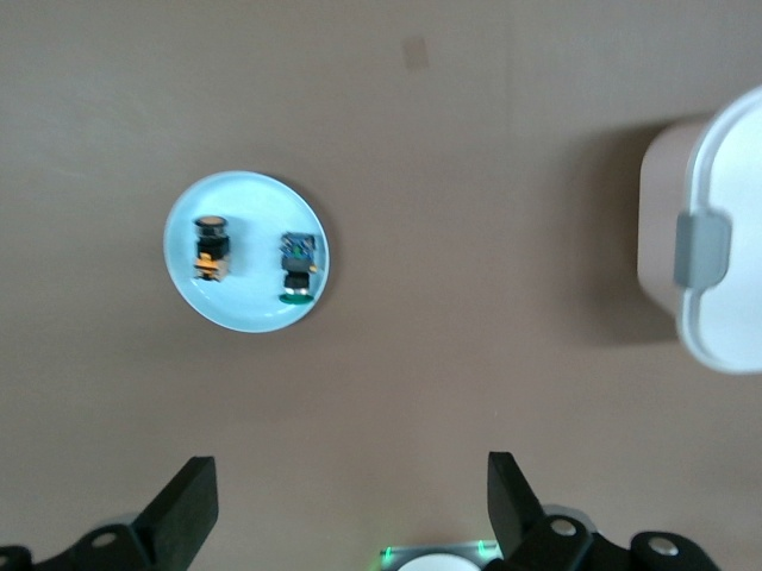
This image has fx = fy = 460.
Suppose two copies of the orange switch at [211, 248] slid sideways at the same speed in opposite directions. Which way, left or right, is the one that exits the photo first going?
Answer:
Left.
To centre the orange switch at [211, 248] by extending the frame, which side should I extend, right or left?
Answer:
Left.
